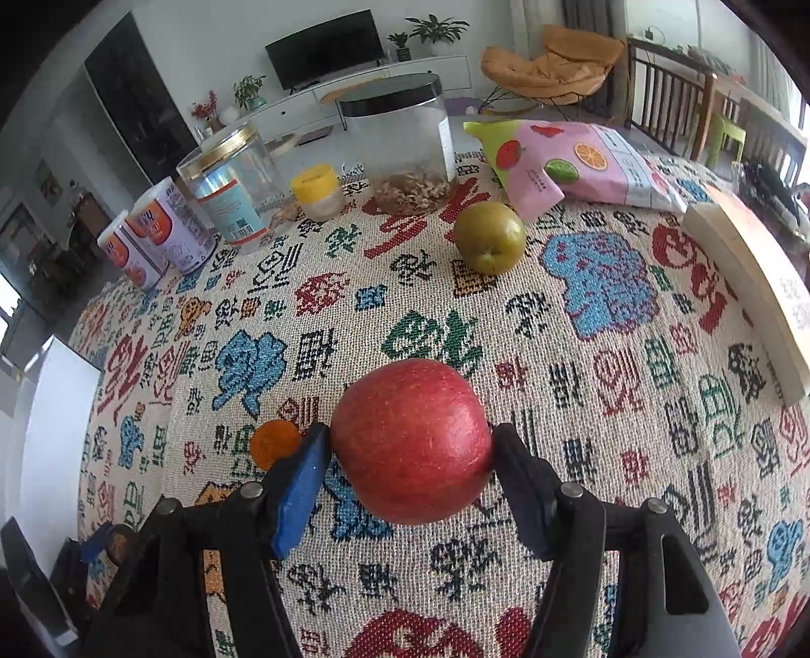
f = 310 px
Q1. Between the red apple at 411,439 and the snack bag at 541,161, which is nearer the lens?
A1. The red apple

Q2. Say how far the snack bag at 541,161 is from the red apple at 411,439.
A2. Approx. 22.3 centimetres

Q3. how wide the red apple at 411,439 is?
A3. Approx. 5.1 centimetres

